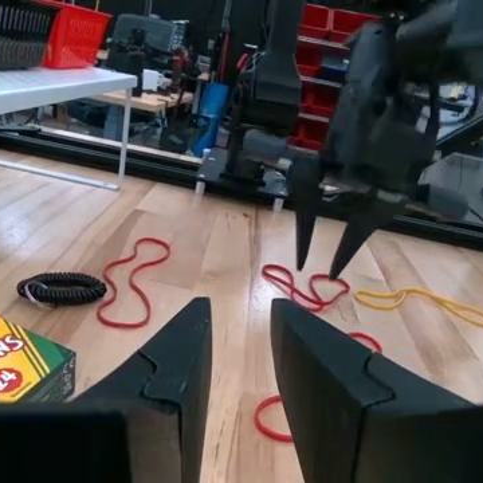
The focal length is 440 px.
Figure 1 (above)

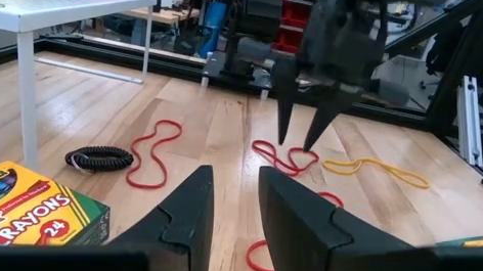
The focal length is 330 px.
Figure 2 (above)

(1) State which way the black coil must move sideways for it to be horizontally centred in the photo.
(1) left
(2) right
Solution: (2)
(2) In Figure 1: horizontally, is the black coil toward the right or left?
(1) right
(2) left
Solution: (2)
